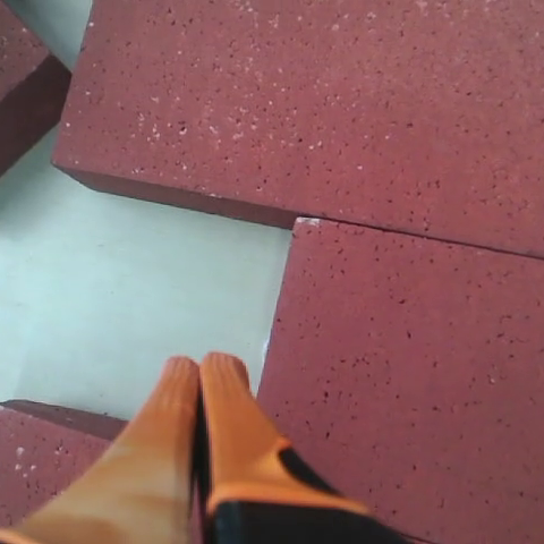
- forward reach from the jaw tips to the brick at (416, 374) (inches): 4
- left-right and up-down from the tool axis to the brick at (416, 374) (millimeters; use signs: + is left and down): (-89, 58)
